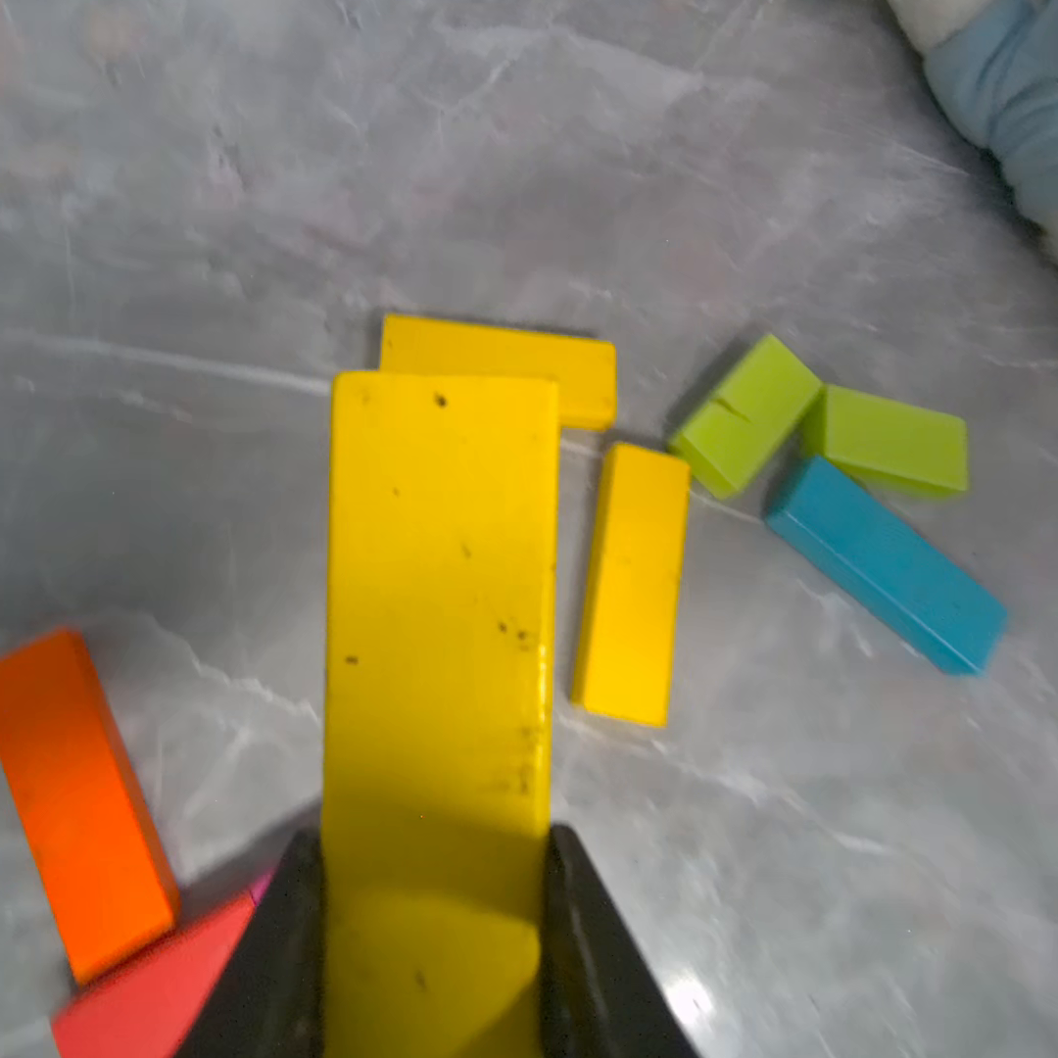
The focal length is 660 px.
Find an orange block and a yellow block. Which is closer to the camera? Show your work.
Orange block: pixel (92, 836), depth ≈ 19.3 cm
Yellow block: pixel (445, 448), depth ≈ 8.0 cm
Depths: 8.0 < 19.3
Answer: yellow block
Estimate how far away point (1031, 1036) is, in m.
0.224
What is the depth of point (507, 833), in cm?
7.8
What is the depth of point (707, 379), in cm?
27.4
